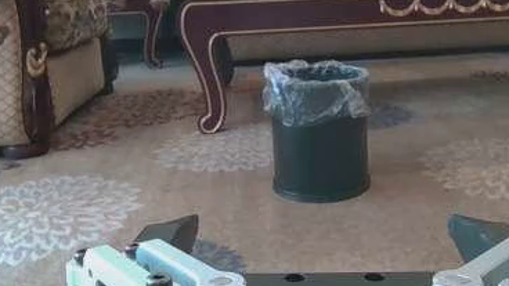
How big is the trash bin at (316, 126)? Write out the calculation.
Real size ≈ 31.6 cm
Endpoints: (316, 64), (316, 201)
Size in pixels = 201 - 64 = 137 px
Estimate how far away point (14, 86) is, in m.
1.49
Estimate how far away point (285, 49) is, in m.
2.92
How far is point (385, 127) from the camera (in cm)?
171.3
